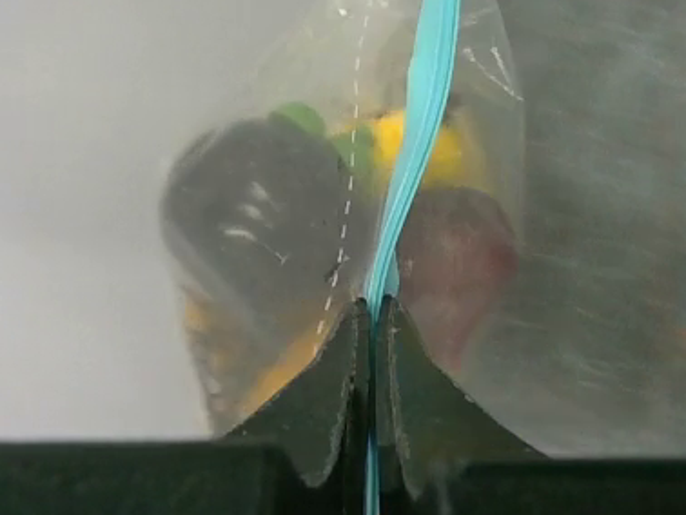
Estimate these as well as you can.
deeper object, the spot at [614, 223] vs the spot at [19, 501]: the spot at [614, 223]
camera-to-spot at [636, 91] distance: 35.9cm
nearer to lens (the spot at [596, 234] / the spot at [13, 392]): the spot at [596, 234]
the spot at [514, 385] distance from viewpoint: 39.4cm
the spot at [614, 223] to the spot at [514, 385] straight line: 10.4cm
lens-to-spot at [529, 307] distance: 39.1cm
